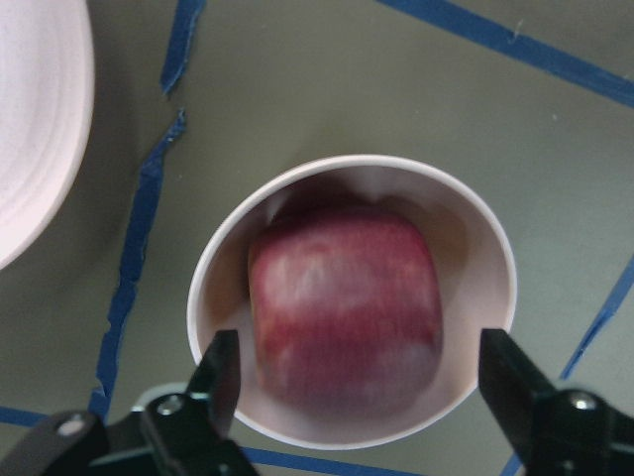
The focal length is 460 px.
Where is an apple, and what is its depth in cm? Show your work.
Location: (344, 293)
Endpoints: (336, 208), (356, 412)
Apparent span = √((356 - 336)² + (412 - 208)²) = 205 px
Real span ≈ 7.4 cm
Depth = focal length × real span / apparent span = 460 × 7.4 / 205 = 16.6 cm
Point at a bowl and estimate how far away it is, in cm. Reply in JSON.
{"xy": [468, 242], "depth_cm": 18.0}
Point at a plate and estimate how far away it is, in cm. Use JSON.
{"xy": [47, 59], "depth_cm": 16.4}
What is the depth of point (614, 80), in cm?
20.1
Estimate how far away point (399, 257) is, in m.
0.16
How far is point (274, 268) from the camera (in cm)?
16.1
